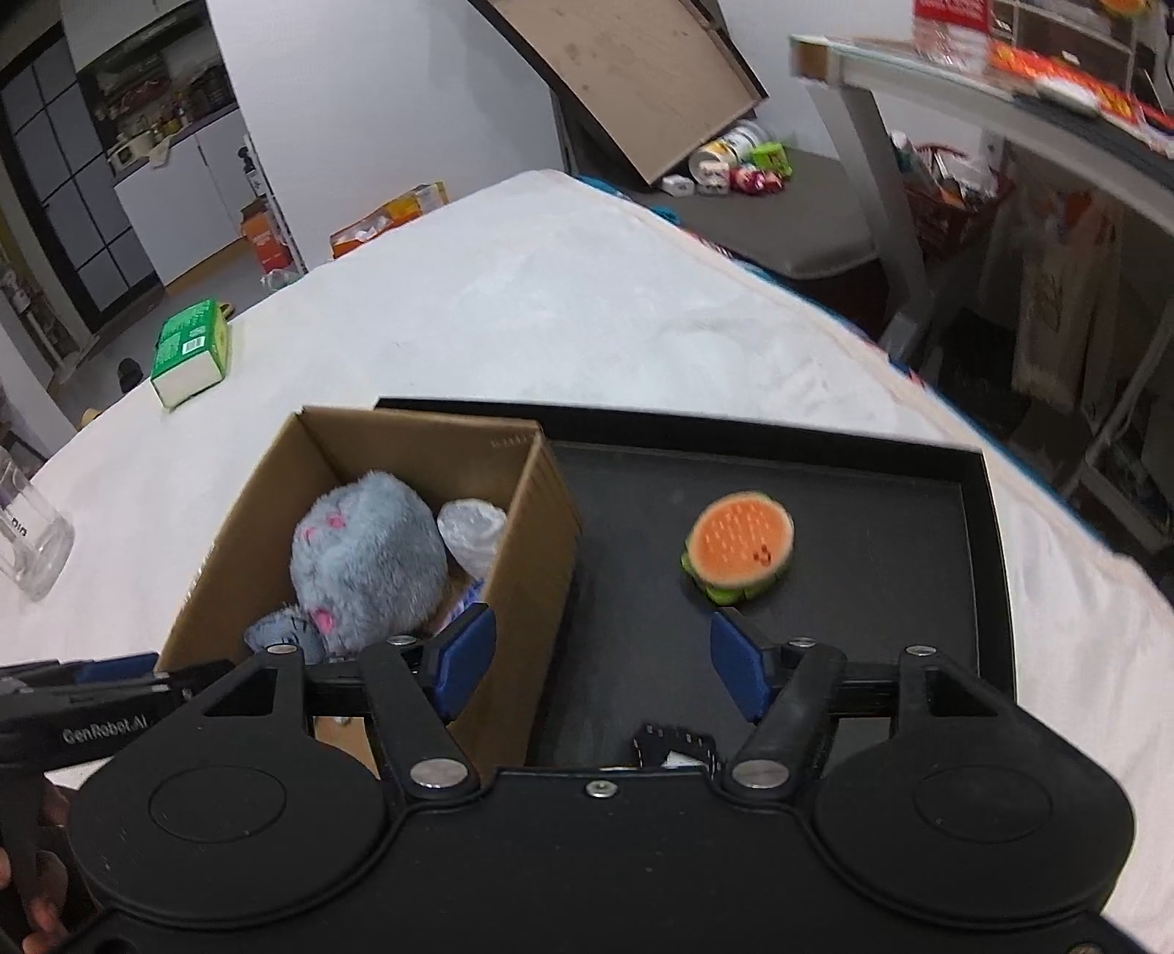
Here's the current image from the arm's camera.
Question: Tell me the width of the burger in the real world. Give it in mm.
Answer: 61

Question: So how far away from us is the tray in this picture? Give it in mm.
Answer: 263

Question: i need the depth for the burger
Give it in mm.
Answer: 268

